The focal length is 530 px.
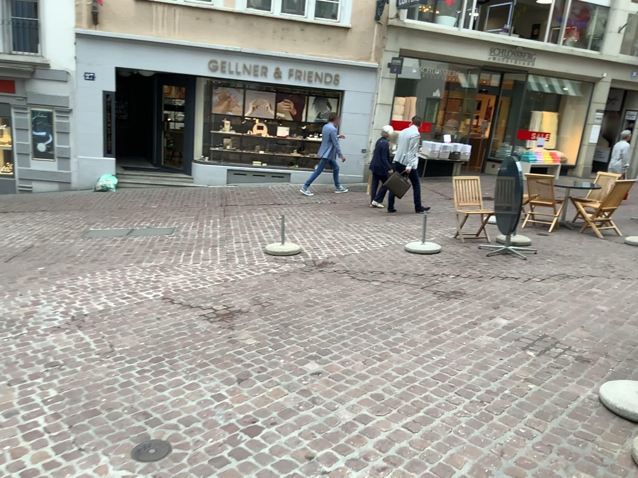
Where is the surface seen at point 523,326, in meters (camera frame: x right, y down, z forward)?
(1.68, 0.70, 4.23)

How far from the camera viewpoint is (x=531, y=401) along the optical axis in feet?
9.95

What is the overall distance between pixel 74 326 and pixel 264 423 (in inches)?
84.9

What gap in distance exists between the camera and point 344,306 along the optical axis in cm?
465

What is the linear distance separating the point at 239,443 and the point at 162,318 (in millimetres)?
1996

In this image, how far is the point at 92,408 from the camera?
2.89 meters

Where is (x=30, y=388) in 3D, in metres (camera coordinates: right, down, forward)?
(-1.66, 0.87, 3.09)

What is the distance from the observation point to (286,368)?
11.2 ft

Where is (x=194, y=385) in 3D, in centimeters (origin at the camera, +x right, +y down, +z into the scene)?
(-72, 88, 317)

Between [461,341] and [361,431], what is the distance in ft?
4.87

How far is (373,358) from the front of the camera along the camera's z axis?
3570mm

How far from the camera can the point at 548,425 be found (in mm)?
2777

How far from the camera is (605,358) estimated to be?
3.65 metres

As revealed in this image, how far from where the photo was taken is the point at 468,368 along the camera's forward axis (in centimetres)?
344

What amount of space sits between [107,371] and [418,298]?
276 cm

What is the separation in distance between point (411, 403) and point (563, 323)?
2006 mm

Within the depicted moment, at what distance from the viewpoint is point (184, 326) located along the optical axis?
4.17 meters
